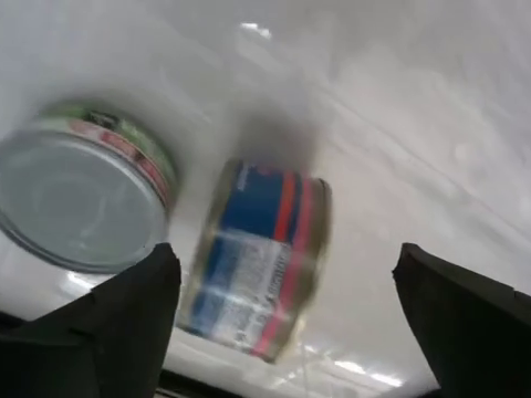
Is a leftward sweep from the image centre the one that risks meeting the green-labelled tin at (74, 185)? yes
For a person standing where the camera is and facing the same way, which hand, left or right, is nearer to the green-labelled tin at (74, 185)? left
